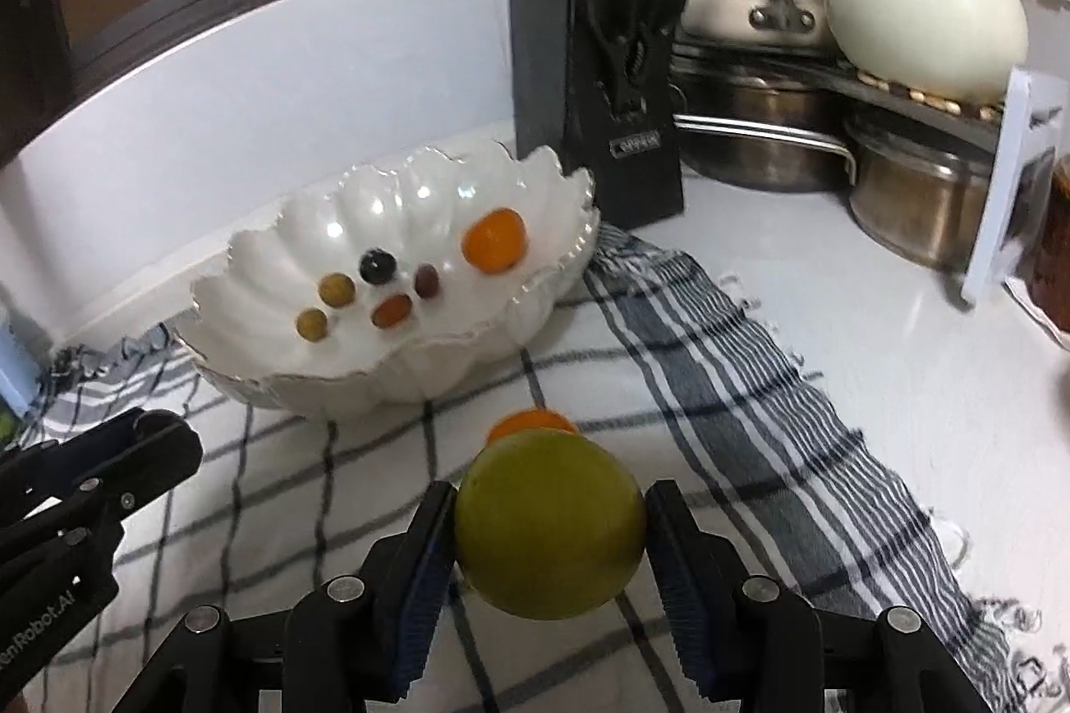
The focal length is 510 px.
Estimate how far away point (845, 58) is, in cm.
30.1
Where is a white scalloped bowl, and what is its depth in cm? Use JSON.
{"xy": [414, 211], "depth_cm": 40.5}
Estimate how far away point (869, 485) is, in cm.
18.8
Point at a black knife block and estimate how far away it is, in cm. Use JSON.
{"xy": [560, 99], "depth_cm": 32.3}
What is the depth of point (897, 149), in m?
0.27
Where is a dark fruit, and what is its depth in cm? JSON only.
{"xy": [378, 267], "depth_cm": 35.2}
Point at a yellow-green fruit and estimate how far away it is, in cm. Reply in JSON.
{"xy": [551, 511], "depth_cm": 10.1}
